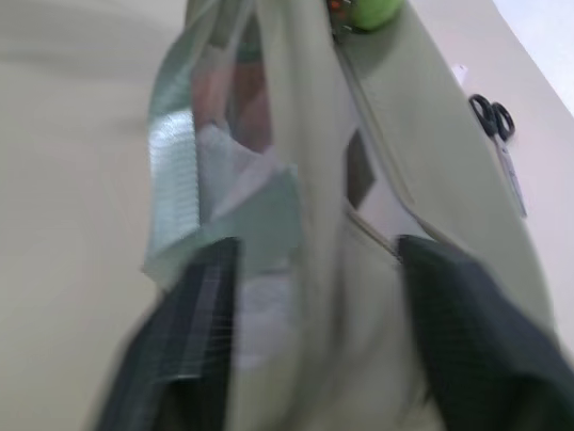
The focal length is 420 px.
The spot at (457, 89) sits 17.9 cm from the camera.
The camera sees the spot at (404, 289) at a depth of 9.0 cm.
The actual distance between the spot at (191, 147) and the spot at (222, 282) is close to 12.3 cm.
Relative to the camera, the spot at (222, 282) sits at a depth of 7.5 cm.
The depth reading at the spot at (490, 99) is 54.5 cm.
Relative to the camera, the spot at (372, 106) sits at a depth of 15.9 cm.
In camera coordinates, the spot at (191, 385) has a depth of 6.0 cm.
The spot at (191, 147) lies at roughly 18.7 cm from the camera.
